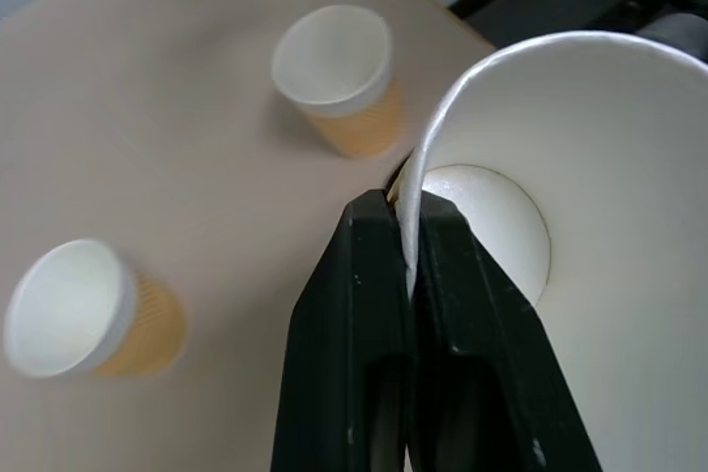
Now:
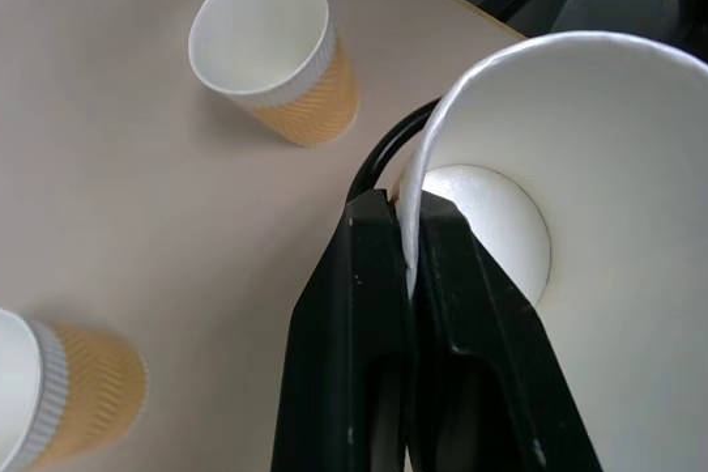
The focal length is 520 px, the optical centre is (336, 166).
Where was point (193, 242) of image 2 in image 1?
[245, 224]
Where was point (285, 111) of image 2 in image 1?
[341, 124]
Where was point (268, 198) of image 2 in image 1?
[314, 196]
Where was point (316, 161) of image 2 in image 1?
[359, 172]
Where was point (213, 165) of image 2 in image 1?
[272, 163]
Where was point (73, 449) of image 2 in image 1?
[126, 370]
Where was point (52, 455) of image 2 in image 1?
[112, 368]
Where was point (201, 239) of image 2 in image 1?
[252, 223]
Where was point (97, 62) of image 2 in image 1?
[187, 64]
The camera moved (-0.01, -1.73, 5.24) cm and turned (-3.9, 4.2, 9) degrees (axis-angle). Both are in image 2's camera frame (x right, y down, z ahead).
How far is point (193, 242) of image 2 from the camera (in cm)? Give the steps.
Same point in image 1: (245, 224)
Lens distortion: small
With the camera's turn undone = (245, 224) rotated by (3.9, -4.2, -9) degrees = (214, 206)
Disparity in y = 206 − 242 = -36 px
Pixels from centre = 206 − 166 = 40 px
Depth = (focal length × move down − pixels from centre × move ahead) ÷ disparity = (520 × (-1.73) − 40 × 5.24) ÷ (-36) = (-899.6 − 209.6) ÷ (-36) = -1109.2 ÷ (-36) = 30.8 cm
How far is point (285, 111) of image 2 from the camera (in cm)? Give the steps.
Same point in image 1: (341, 124)
Lens distortion: small
With the camera's turn undone = (341, 124) rotated by (3.9, -4.2, -9) degrees = (293, 91)
Disparity in y = 91 − 111 = -20 px
Pixels from centre = 91 − 166 = -75 px
Depth = (focal length × move down − pixels from centre × move ahead) ÷ disparity = (520 × (-1.73) − (-75) × 5.24) ÷ (-20) = (-899.6 − (-393)) ÷ (-20) = -506.6 ÷ (-20) = 25.3 cm
